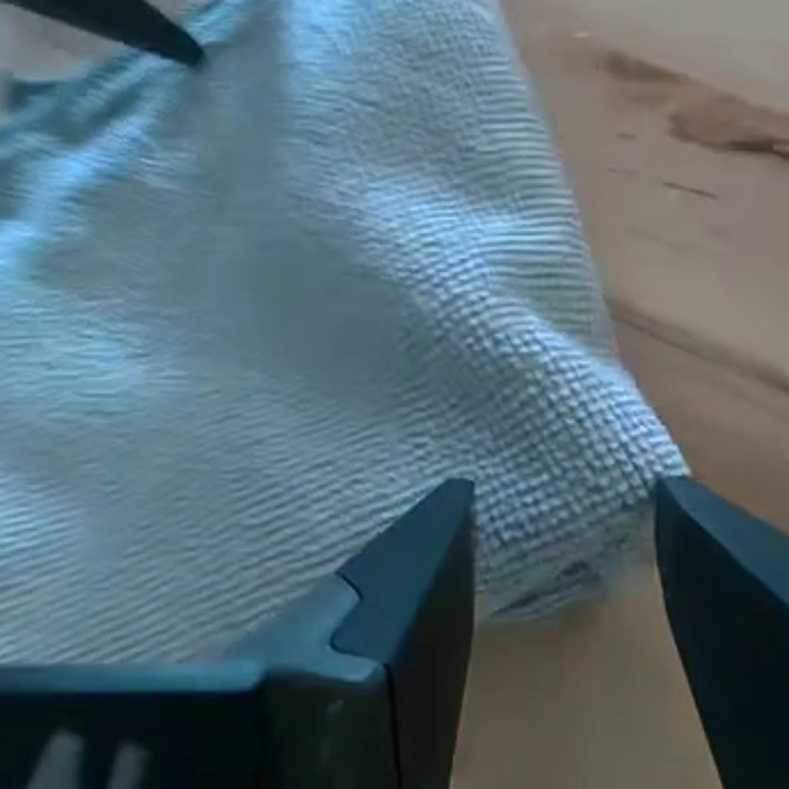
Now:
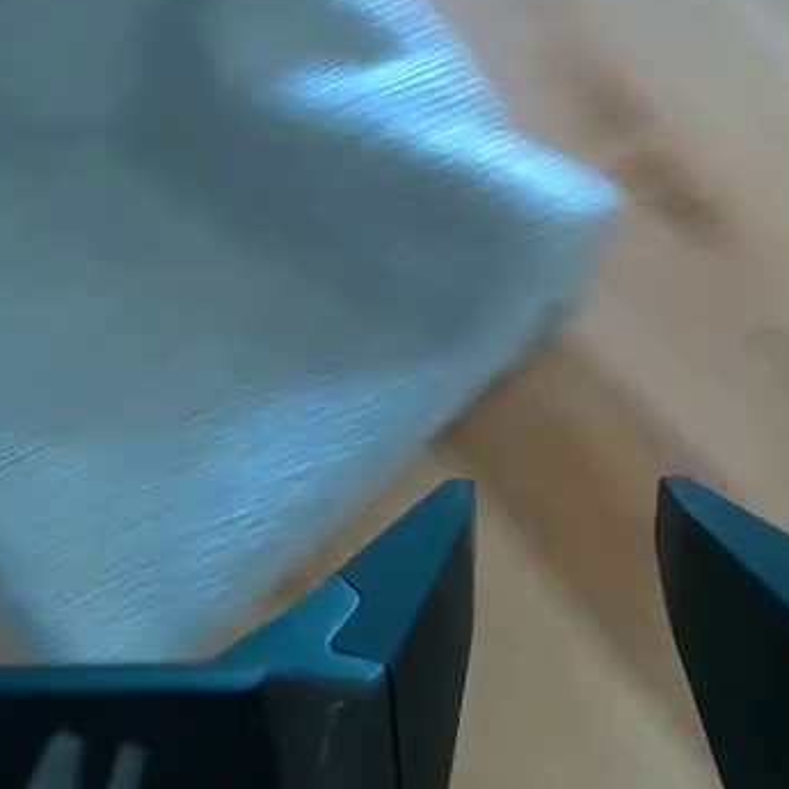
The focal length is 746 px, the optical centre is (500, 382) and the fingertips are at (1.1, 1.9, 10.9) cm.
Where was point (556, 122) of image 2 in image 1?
[587, 103]
